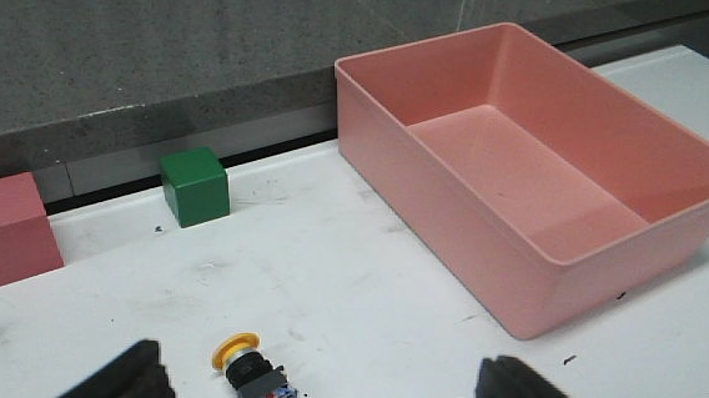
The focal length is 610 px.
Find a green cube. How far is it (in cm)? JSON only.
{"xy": [194, 175], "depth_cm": 54.2}
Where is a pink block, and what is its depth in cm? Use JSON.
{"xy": [8, 235], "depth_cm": 47.3}
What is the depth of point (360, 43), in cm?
65.0
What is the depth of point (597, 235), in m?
0.590
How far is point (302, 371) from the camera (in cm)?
46.2
